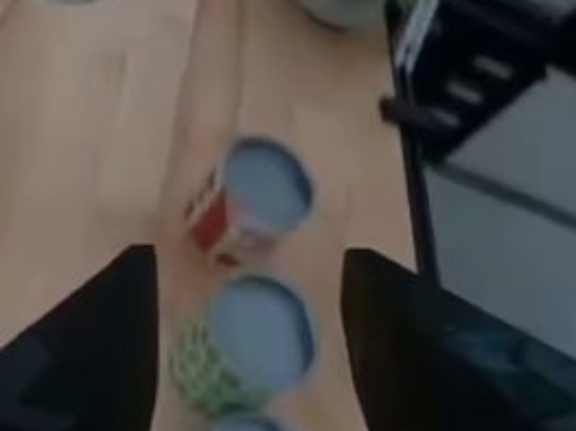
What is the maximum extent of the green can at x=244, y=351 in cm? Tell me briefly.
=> Maybe 8.3 centimetres.
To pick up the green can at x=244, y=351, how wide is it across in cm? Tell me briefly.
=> 5.6 centimetres
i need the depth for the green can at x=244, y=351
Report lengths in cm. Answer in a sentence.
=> The green can at x=244, y=351 sits about 36.4 centimetres away.
